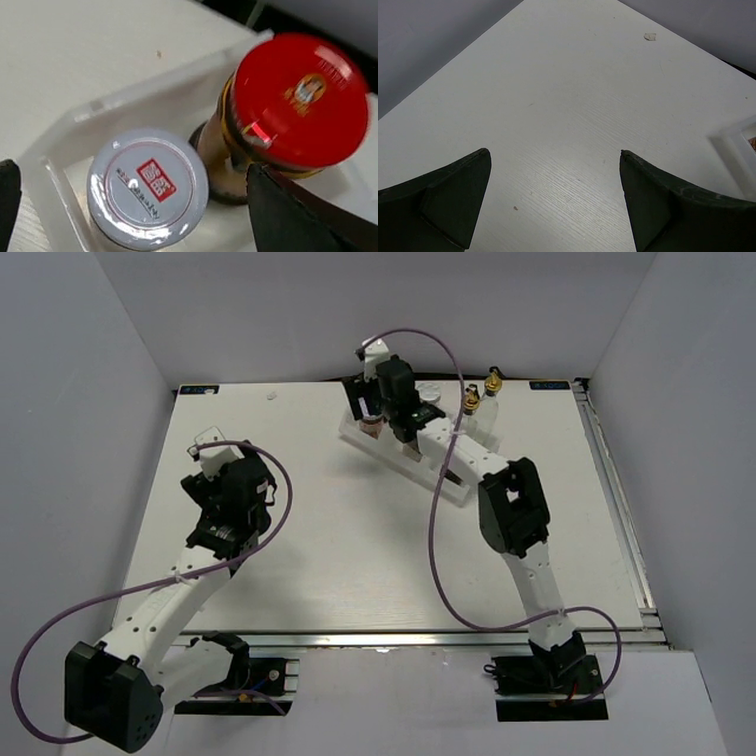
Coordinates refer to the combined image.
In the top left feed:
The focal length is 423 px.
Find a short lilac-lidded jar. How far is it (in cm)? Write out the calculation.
Position in the image: (146, 189)
Opposite edges: (119, 135), (173, 243)
Apparent size = √((173 − 119)² + (243 − 135)²) = 121 px
Real size ≈ 6.0 cm
Distance from the camera = focal length × real size ÷ apparent size = 423 × 6.0 ÷ 121 = 21.0 cm
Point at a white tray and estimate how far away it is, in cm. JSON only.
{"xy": [60, 142], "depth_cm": 24.8}
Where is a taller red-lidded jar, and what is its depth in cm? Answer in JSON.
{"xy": [296, 102], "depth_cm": 18.9}
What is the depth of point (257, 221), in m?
0.14
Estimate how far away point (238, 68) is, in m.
0.20
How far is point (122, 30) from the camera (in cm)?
35.2
